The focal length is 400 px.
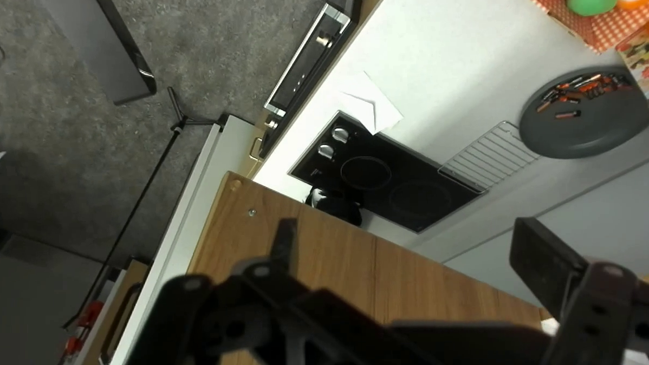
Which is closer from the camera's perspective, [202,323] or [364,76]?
[202,323]

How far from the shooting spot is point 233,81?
2.17 metres

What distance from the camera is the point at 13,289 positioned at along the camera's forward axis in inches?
129.52

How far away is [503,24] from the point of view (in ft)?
2.49

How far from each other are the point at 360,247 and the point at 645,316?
33.0cm

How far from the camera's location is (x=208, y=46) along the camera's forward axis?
79.54 inches

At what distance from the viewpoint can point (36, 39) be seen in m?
2.00

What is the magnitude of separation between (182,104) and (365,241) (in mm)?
2204

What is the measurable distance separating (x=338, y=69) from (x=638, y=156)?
681 mm

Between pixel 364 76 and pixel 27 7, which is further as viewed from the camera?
pixel 27 7

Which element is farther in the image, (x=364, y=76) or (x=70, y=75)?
(x=70, y=75)

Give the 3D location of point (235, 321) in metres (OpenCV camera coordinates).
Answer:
(-0.026, 0.040, 0.114)

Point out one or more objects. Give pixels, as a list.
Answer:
- flat light-brown wooden door (344, 256)

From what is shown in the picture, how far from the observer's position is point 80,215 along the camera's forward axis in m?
3.24

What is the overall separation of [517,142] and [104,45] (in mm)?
937

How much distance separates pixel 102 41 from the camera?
0.937 feet

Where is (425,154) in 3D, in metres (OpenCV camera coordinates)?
(0.268, -0.075, 1.052)

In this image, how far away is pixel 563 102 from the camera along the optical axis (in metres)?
0.86
